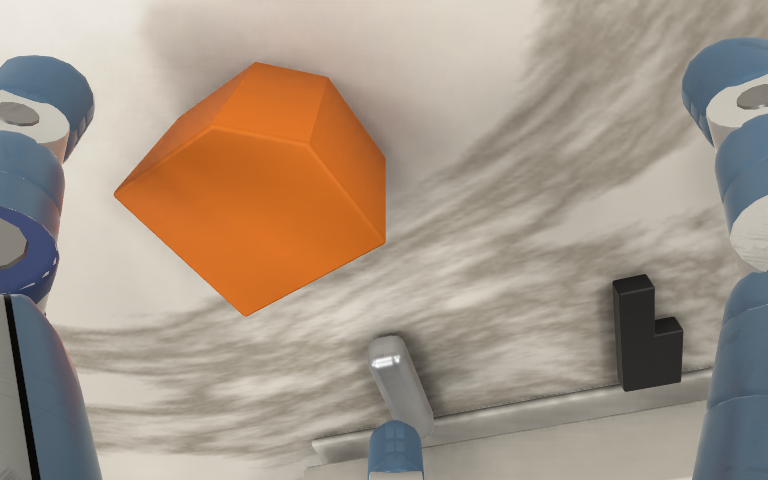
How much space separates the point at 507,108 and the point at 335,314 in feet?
0.316

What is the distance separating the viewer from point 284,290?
0.129 metres

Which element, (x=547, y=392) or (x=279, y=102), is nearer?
(x=279, y=102)

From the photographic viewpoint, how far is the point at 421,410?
0.205 meters

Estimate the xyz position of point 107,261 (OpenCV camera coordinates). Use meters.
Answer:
(-0.096, 0.007, 0.181)

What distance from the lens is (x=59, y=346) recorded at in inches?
2.53

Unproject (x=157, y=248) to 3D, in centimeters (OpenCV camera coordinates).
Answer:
(-7.7, 0.3, 17.8)

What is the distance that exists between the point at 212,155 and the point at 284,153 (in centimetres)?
1.5

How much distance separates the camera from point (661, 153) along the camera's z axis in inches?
6.18

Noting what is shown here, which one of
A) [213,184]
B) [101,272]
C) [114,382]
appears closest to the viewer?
[213,184]

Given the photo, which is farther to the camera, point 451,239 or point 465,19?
point 451,239

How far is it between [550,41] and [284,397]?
0.170 meters

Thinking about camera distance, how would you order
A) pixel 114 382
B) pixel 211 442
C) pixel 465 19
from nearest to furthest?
1. pixel 465 19
2. pixel 114 382
3. pixel 211 442

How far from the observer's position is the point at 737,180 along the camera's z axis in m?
0.080

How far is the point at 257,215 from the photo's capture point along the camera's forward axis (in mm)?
117

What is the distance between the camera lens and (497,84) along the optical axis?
5.71 inches

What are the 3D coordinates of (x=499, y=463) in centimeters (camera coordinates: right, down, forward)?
(4.5, 8.6, 20.1)

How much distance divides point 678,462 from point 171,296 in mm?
190

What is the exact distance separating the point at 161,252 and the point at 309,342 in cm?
6.4

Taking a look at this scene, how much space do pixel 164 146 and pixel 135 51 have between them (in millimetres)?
38

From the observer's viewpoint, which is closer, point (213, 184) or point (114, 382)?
point (213, 184)

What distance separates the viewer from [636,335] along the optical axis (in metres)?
0.189

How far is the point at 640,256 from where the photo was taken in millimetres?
179
